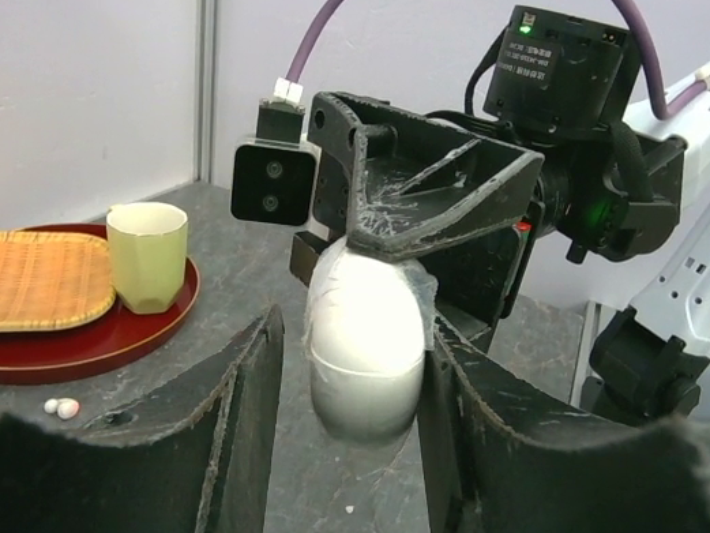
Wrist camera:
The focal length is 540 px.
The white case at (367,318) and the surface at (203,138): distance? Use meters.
About 0.955 m.
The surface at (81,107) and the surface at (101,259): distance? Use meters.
About 0.251 m.
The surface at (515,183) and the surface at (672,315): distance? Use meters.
About 0.363 m.
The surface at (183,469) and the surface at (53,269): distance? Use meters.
About 0.672 m.
